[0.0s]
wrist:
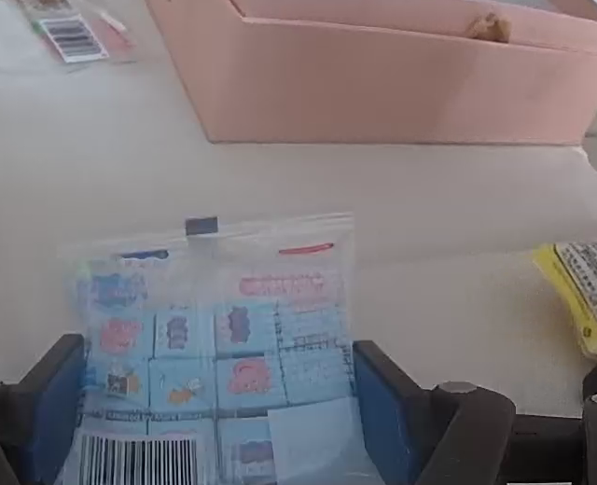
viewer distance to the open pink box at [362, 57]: 24.3 centimetres
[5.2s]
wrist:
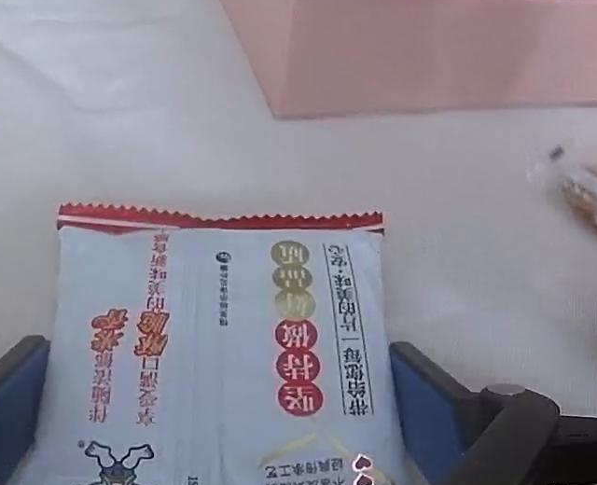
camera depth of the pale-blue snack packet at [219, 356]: 13.8 centimetres
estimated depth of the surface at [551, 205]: 23.1 centimetres
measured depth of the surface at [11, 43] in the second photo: 26.0 centimetres
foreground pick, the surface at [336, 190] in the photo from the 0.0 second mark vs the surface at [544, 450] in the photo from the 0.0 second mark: the surface at [544, 450] in the photo from the 0.0 second mark
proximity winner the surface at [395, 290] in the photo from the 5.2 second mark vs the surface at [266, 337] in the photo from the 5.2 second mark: the surface at [266, 337] in the photo from the 5.2 second mark
